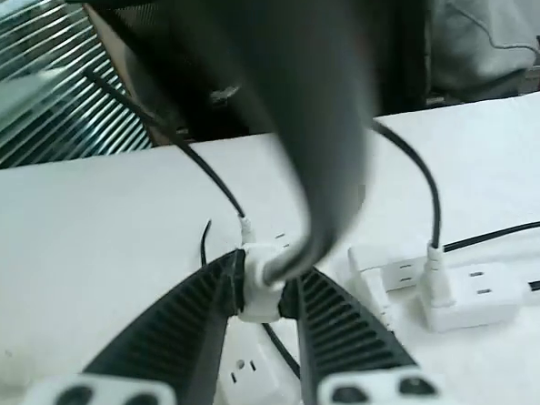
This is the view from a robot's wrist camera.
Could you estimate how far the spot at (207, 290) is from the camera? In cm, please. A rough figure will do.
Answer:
around 11 centimeters
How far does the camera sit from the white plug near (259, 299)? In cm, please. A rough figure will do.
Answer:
around 12 centimeters
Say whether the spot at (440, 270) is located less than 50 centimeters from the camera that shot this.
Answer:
yes
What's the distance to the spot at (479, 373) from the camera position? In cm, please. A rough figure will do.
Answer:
around 21 centimeters
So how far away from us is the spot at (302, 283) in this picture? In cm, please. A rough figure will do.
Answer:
around 11 centimeters
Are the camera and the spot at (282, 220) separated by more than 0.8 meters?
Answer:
no
